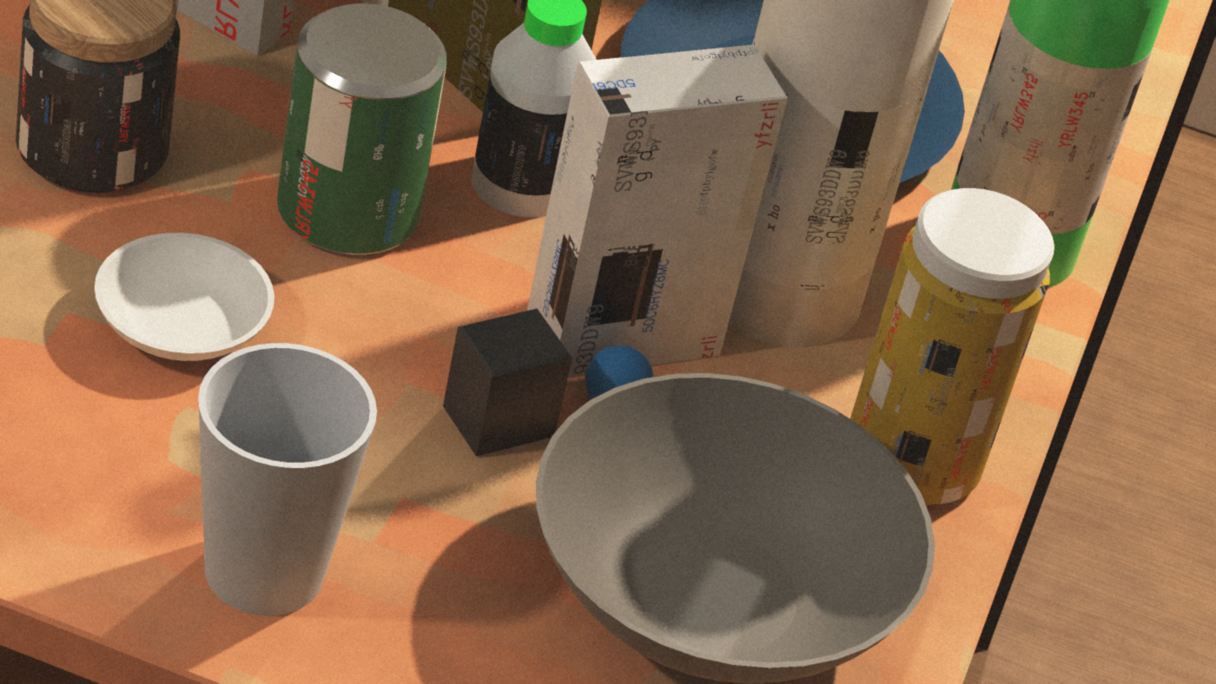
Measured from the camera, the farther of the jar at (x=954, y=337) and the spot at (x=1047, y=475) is the spot at (x=1047, y=475).
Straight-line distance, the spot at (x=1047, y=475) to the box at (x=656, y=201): 3 ft.
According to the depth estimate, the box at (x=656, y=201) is 5 ft from the camera.
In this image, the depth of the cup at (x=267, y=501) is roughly 5 ft.
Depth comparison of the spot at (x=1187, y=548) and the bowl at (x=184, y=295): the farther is the spot at (x=1187, y=548).
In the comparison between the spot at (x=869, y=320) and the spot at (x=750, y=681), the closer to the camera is the spot at (x=750, y=681).
